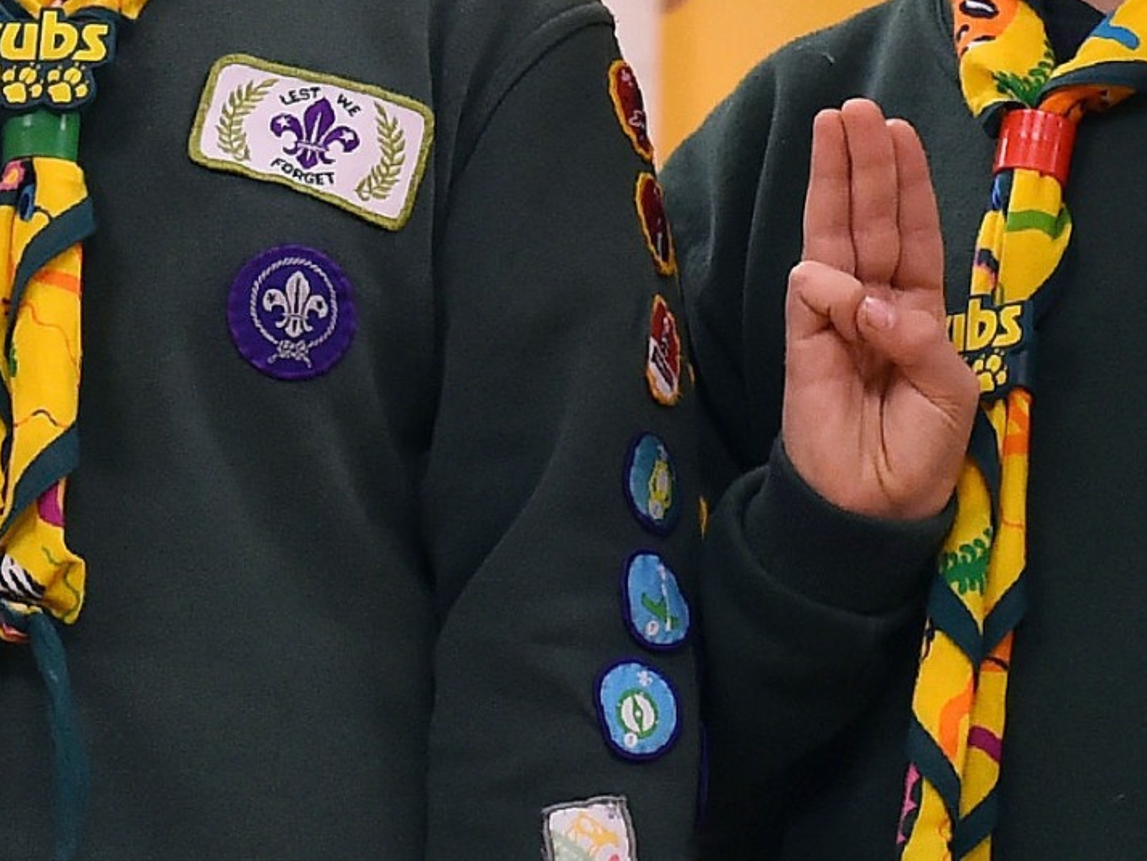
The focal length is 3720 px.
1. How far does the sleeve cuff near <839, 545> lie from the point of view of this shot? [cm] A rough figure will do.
134 centimetres or so.
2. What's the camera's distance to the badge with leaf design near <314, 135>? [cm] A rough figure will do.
128 centimetres, roughly.
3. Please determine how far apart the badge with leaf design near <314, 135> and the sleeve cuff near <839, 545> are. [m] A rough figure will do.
I get 0.24 metres.
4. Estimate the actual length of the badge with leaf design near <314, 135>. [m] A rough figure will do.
Probably 0.08 metres.
